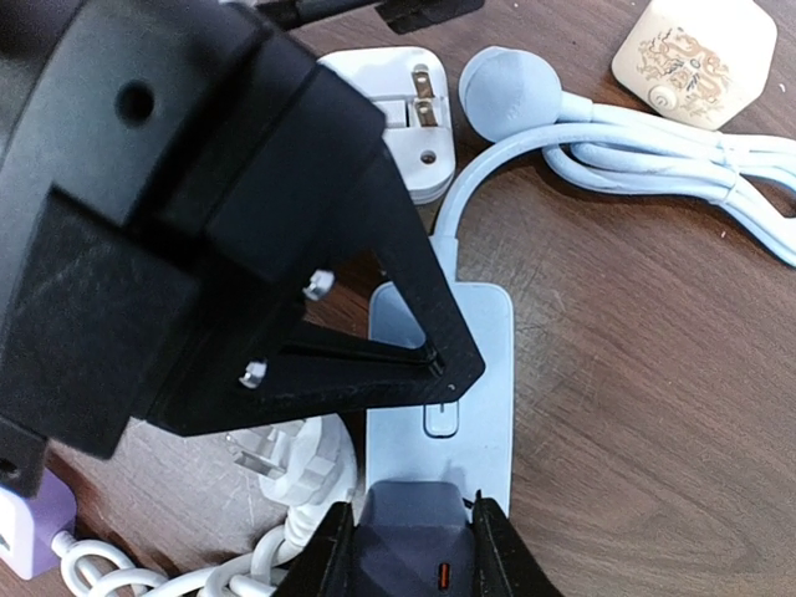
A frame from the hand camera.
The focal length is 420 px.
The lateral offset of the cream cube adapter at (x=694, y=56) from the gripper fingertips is 111 millimetres to the right.
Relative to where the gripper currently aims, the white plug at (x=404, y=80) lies 2 millimetres to the left and 104 millimetres up.
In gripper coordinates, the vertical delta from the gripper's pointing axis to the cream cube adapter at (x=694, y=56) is 125 millimetres up.
